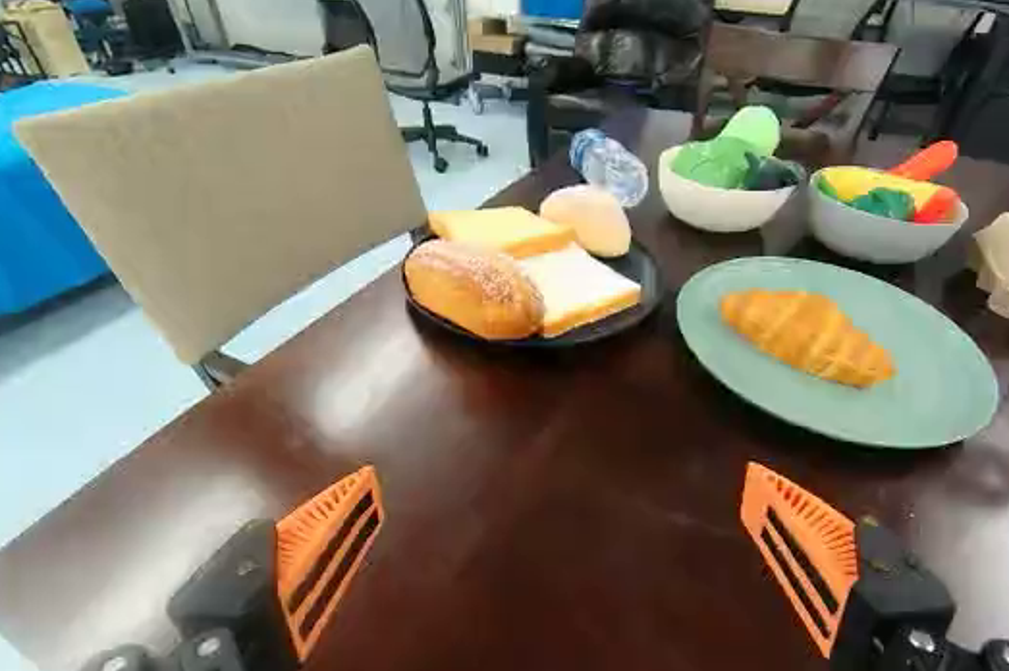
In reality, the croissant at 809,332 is 6.4cm wide.
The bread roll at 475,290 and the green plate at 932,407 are 36.4cm apart.
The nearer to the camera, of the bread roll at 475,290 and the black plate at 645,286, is the bread roll.
